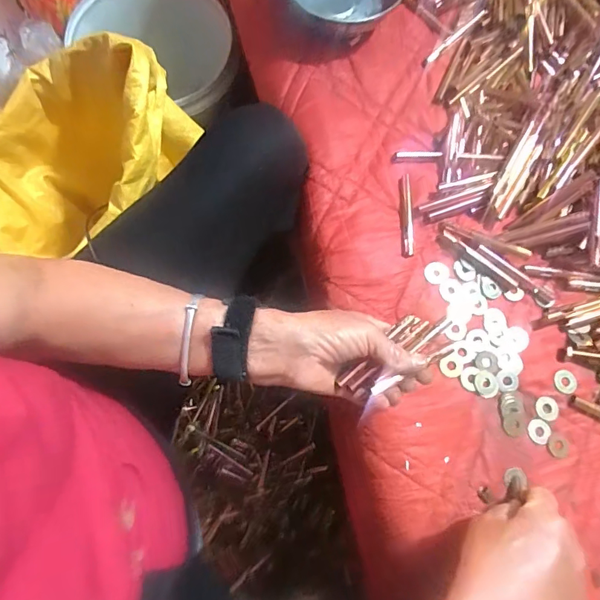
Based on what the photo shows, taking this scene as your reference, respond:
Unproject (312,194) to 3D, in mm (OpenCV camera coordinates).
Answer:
(13, -111, 455)

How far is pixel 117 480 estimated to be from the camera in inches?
12.83

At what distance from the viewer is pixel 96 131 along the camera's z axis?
58.1cm

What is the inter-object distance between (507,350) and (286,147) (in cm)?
29.8

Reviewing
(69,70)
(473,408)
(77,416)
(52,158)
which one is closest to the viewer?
(77,416)

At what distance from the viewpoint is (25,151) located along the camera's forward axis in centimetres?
58.9

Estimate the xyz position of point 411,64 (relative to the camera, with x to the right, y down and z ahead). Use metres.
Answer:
(0.129, -0.272, 0.496)

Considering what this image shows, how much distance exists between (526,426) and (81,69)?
0.620 metres

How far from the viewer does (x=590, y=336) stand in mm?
435

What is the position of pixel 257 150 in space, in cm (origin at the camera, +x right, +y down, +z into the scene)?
(-4.4, -15.4, 44.1)

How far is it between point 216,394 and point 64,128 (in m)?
0.451

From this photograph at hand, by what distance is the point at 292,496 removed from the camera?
690mm

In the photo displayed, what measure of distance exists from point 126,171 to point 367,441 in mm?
379

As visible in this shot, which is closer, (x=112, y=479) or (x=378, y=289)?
(x=112, y=479)

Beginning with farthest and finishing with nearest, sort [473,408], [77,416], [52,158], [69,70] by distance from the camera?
[52,158] → [69,70] → [473,408] → [77,416]

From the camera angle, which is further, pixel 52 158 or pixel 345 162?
pixel 52 158

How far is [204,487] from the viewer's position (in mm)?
693

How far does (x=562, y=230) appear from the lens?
43.5 centimetres

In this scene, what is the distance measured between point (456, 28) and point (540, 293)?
322 millimetres

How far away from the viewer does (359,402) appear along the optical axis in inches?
14.86

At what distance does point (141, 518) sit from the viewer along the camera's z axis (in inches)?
13.60

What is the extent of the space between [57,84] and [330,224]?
0.401 meters

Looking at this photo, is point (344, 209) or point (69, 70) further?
point (69, 70)
